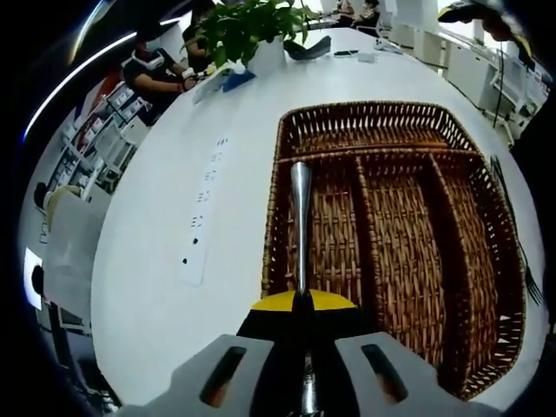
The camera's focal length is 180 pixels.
What distance is pixel (399, 181) from the camera at (metres)? Format: JSON
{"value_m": 0.18}

Give me the range from the camera to the brown wicker tray near (373, 109). Measure in metres. Format: JSON
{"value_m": 0.20}

Determine the distance from pixel (276, 262) to the brown wicker tray near (373, 109). Measure in metres. Format: JSON
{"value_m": 0.23}

Give me the depth of pixel (276, 262). Measure in metres. Format: JSON
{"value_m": 0.15}

At what distance from the camera does pixel (241, 246) appear (metres)? Format: JSON
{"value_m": 0.20}

